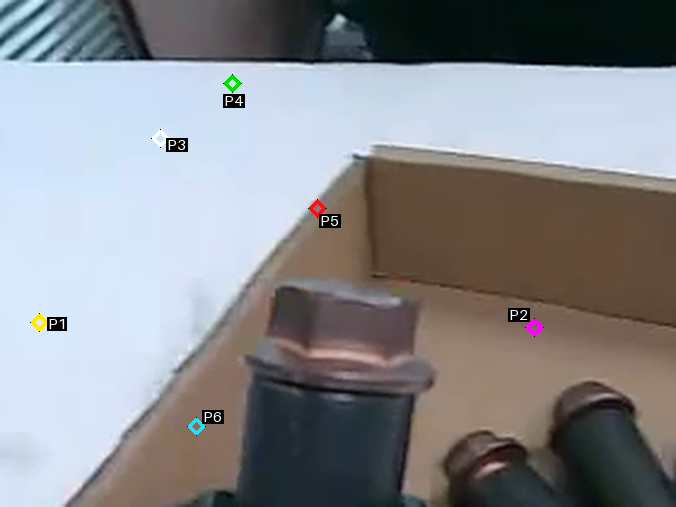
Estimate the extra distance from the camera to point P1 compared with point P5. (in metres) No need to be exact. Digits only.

0.05

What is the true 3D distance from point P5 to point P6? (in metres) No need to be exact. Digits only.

0.07

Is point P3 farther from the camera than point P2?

Yes

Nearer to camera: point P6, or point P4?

point P6

